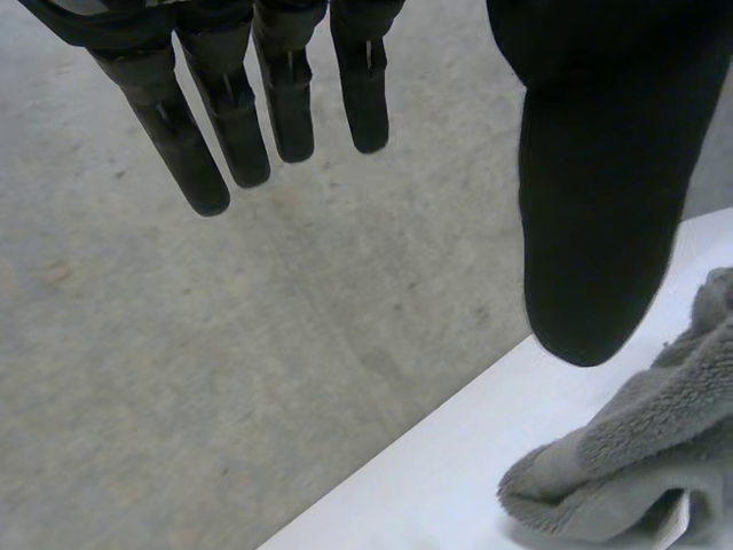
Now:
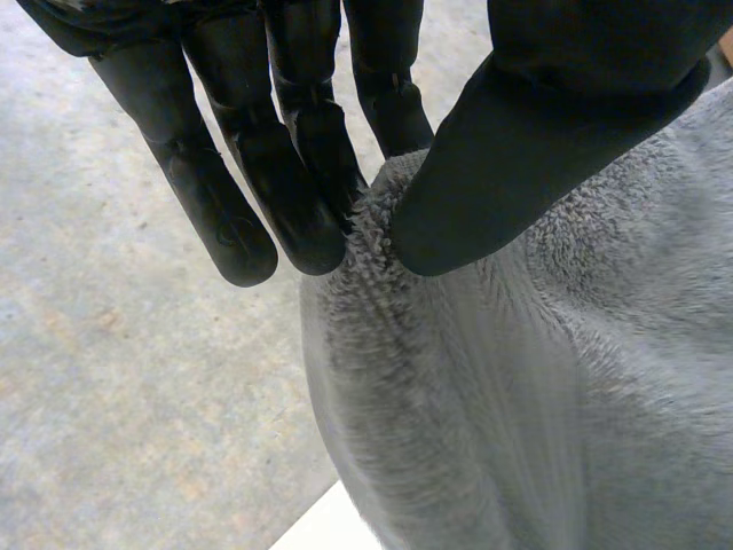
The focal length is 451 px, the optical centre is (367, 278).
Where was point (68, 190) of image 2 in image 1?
[41, 126]
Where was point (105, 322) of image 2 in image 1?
[56, 277]
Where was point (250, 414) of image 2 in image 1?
[210, 409]
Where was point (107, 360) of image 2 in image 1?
[50, 320]
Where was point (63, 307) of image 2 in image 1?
[10, 253]
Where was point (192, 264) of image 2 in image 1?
[168, 225]
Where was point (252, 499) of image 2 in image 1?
[198, 516]
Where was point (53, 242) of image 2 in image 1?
[13, 179]
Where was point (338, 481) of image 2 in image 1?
[307, 509]
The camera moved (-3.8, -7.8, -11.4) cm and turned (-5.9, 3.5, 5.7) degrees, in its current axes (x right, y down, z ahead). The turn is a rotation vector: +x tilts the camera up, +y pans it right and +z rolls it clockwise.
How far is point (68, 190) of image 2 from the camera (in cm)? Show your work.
In image 1: (41, 126)
Lens distortion: small
Corrected for the turn = (41, 126) rotated by (5.9, -3.5, -5.7) degrees = (-34, 101)
Parallax in x = -34 - 68 = -102 px
Pixels from centre = -34 - 367 = -401 px
Depth = (focal length * move right - pixels from centre * move ahead) / parallax = (451 * (-3.8) - (-401) * (-11.4)) / (-102) = (-1713.8 - 4571.4) / (-102) = -6285.2 / (-102) = 61.6 cm
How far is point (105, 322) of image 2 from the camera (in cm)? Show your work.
In image 1: (56, 277)
Lens distortion: small
Corrected for the turn = (56, 277) rotated by (5.9, -3.5, -5.7) degrees = (12, 263)
Parallax in x = 12 - 105 = -93 px
Pixels from centre = 12 - 367 = -355 px
Depth = (focal length * move right - pixels from centre * move ahead) / parallax = (451 * (-3.8) - (-355) * (-11.4)) / (-93) = (-1713.8 - 4047) / (-93) = -5760.8 / (-93) = 61.9 cm
